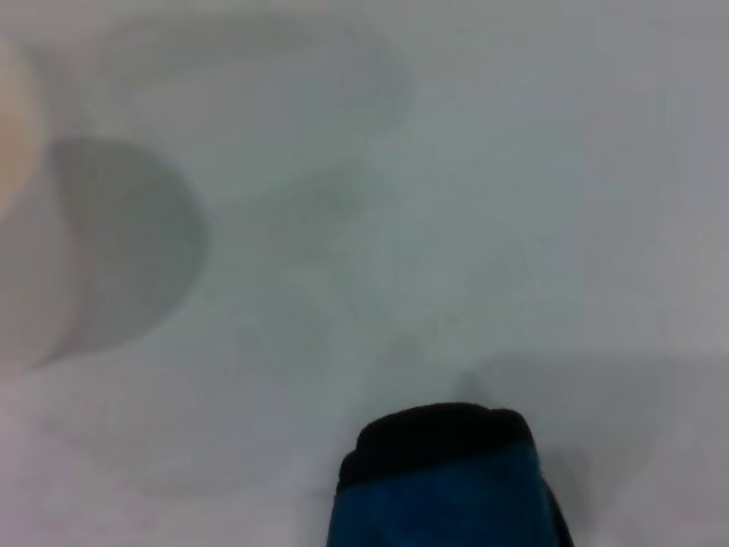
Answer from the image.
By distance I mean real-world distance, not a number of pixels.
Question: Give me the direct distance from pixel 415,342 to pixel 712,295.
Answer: 10.6 cm

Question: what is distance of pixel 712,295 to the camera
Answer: 23.9 cm

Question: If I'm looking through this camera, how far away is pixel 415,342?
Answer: 21.9 cm

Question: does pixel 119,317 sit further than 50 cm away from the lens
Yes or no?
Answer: No

